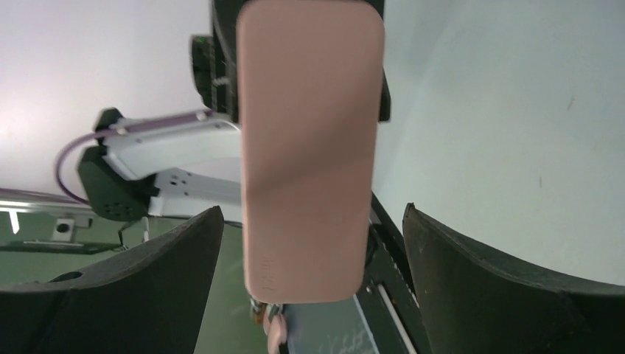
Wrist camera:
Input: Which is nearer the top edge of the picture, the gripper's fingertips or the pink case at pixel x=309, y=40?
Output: the pink case at pixel x=309, y=40
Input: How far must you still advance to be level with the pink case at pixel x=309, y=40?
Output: 2.2 inches
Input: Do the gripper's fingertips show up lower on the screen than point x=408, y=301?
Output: no
